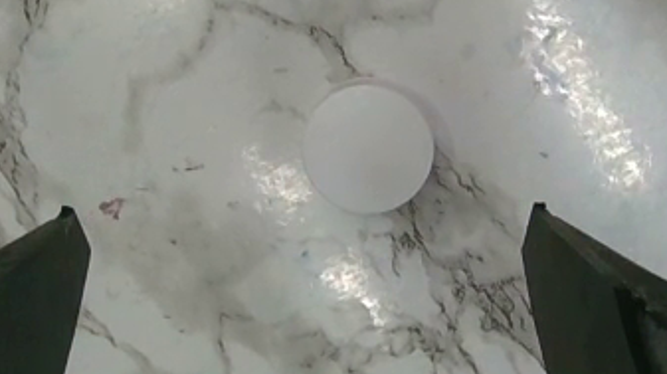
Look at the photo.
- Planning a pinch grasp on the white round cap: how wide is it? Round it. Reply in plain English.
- roughly 4cm
